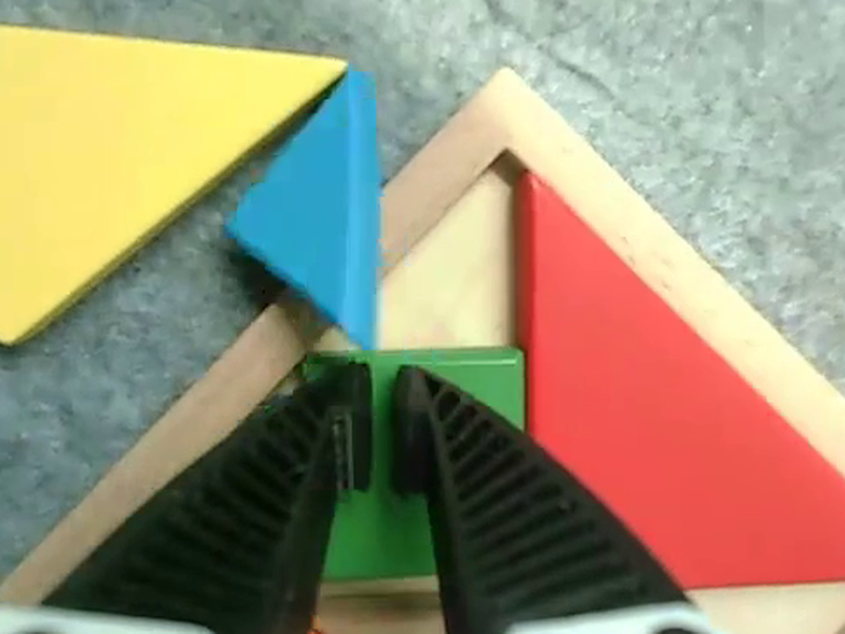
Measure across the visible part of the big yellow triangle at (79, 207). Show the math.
Actual size ≈ 4.1 cm
Endpoints: (70, 305), (96, 36)
Apparent size = √((96 - 70)² + (305 - 36)²) = 270 px
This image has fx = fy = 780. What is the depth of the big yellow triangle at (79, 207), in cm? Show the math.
Depth = focal length · actual size / apparent size = 780 · 4.1 / 270 = 11.8 cm
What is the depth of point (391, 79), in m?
0.133
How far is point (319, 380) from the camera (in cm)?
11.2
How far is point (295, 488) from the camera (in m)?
0.093
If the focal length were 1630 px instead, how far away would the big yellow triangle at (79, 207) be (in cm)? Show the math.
Depth = focal length · actual size / apparent size = 1630 · 4.1 / 270 = 24.8 cm
